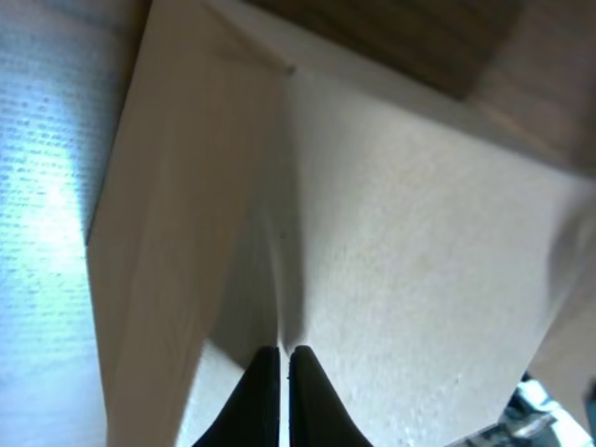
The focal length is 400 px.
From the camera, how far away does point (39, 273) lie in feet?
0.628

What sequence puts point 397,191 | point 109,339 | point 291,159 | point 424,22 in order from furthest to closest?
1. point 424,22
2. point 109,339
3. point 397,191
4. point 291,159

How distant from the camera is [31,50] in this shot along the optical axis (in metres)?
0.132

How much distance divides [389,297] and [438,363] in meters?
0.050

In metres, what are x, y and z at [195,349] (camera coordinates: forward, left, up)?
(0.087, 0.022, -0.027)

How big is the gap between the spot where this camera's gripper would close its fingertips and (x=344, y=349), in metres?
0.024

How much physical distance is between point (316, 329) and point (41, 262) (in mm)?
154

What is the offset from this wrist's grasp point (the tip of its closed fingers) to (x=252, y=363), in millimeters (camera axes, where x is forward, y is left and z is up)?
(-12, 5, 5)

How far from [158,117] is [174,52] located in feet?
0.064

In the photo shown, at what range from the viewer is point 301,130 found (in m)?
0.078

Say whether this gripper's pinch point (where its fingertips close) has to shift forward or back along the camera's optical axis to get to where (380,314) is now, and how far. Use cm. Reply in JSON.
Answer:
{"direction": "forward", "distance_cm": 2.0}

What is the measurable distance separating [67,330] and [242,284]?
0.192 m

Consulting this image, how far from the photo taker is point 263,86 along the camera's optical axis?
2.96 inches

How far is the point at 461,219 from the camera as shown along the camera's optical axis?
0.399 ft

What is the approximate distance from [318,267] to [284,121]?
1.41 inches

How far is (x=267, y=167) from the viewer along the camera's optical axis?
0.077m

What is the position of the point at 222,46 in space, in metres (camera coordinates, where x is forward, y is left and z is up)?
(0.089, 0.017, 0.039)

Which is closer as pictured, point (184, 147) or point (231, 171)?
point (231, 171)

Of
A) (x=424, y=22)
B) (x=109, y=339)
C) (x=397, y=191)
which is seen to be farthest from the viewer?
(x=424, y=22)

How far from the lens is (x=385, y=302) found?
115mm

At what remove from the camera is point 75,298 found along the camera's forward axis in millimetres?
212

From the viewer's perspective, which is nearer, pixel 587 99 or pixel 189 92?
pixel 189 92

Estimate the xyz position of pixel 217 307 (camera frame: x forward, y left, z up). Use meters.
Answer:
(0.083, 0.017, -0.017)

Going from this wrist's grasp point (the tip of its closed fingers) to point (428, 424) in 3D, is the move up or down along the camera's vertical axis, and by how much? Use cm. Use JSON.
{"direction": "down", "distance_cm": 4.6}

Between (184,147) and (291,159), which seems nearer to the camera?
(291,159)

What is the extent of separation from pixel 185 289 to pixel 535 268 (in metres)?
0.143

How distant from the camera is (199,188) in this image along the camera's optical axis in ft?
0.306
